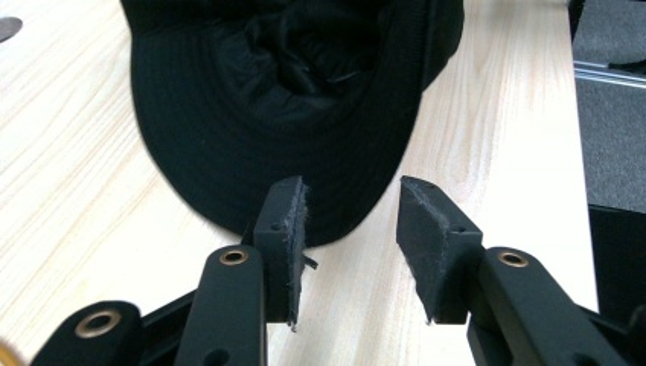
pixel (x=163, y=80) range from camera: 0.261 m.
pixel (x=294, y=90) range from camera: 0.249 m.
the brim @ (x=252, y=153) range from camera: 0.220 m.
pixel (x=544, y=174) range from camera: 0.201 m.
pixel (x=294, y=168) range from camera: 0.213 m.
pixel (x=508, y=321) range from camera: 0.059 m.
